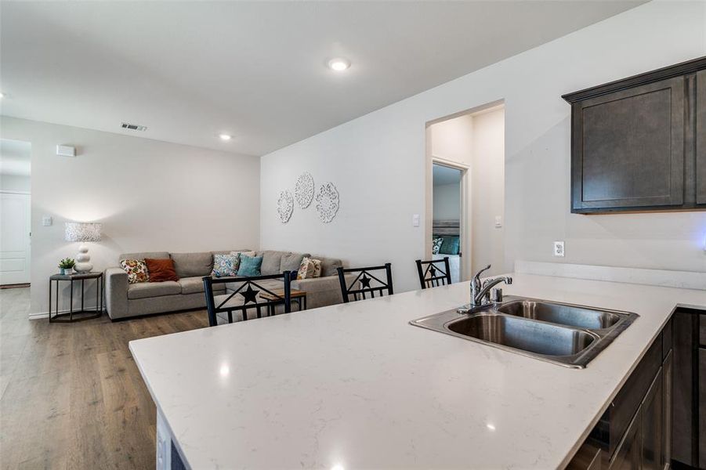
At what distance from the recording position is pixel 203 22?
87.7 inches

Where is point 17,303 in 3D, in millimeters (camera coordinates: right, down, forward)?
(-5433, 1111, 5367)

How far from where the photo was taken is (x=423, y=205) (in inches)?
129

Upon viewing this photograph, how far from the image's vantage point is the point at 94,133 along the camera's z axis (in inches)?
188

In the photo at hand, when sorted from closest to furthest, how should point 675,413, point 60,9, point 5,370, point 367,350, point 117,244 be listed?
point 367,350 → point 675,413 → point 60,9 → point 5,370 → point 117,244

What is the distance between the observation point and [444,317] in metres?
1.29

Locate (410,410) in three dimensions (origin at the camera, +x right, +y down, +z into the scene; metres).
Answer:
(0.11, 0.33, 0.63)

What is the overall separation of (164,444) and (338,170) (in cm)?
385

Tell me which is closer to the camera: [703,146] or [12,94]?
[703,146]

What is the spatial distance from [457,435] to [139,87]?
13.0 feet

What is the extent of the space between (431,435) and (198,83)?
353 cm

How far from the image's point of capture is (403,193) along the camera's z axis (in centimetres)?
352

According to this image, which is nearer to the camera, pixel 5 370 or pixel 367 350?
pixel 367 350

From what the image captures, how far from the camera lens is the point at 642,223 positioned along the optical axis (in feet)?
6.70

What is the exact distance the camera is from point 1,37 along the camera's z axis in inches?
95.2

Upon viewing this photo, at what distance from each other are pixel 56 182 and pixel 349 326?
17.5 ft

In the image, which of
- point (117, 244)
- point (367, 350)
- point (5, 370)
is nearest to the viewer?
point (367, 350)

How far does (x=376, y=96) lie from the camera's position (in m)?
3.45

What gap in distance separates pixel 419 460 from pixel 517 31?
273 cm

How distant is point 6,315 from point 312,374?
241 inches

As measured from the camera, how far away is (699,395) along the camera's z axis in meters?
1.48

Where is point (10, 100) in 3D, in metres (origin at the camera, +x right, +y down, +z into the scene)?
(-3.76, -1.48, 3.64)
